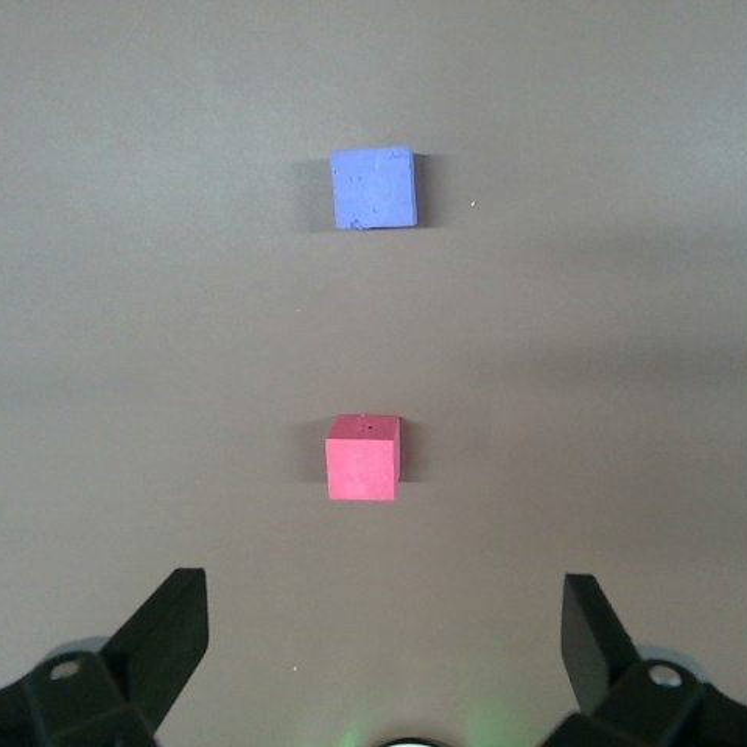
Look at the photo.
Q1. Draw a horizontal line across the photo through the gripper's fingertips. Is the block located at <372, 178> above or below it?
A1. Above.

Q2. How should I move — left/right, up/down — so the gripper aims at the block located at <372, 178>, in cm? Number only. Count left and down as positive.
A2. 2.9, -19.1

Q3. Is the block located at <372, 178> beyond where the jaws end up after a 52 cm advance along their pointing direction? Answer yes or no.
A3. No.

